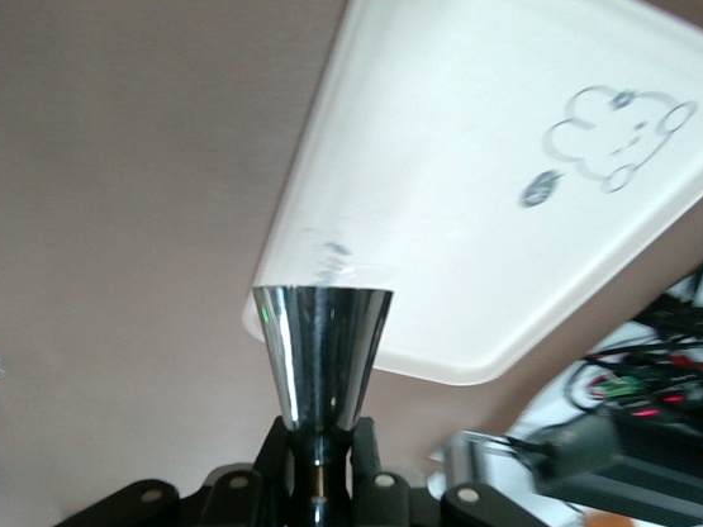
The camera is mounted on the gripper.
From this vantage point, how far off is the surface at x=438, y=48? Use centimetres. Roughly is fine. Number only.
24
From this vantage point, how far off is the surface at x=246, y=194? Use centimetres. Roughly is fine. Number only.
31
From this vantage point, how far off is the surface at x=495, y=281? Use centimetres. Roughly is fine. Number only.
35
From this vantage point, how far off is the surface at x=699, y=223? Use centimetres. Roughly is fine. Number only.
31
